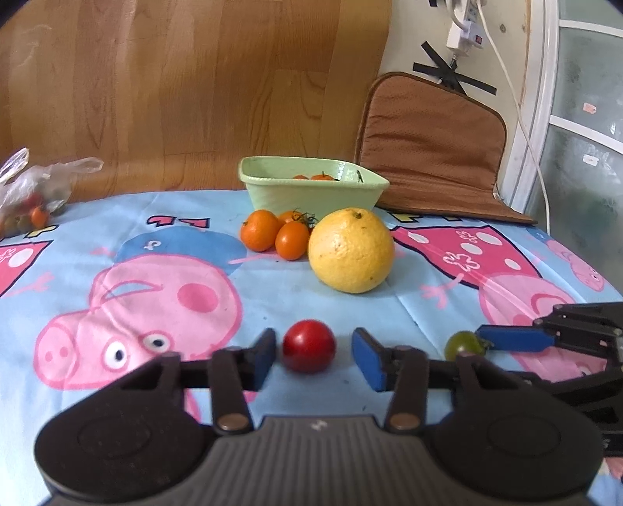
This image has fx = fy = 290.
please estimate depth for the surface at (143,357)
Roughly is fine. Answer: Estimated at 0.14 m.
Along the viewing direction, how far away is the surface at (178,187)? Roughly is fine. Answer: Around 0.41 m.
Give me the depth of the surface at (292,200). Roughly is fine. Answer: Close to 0.29 m.
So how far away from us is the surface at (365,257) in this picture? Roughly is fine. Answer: 0.20 m.
